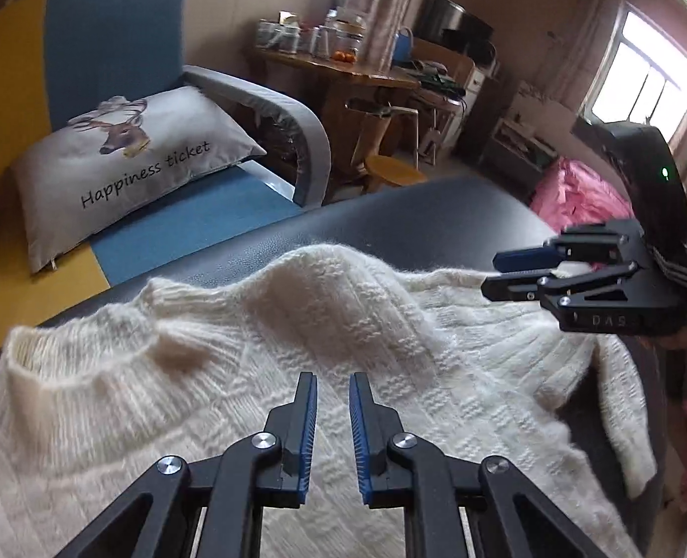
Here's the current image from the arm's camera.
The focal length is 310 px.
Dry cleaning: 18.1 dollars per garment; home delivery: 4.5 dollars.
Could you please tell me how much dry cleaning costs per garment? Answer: Dry cleaning costs 18.1 dollars per garment.
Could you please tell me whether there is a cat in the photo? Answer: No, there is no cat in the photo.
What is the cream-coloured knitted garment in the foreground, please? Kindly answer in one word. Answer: Sweater
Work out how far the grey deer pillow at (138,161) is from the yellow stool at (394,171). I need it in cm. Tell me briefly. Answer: Around 88.8 cm, point to point.
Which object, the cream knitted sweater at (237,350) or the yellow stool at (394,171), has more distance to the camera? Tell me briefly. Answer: I think the yellow stool.
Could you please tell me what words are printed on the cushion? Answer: Happiness ticket
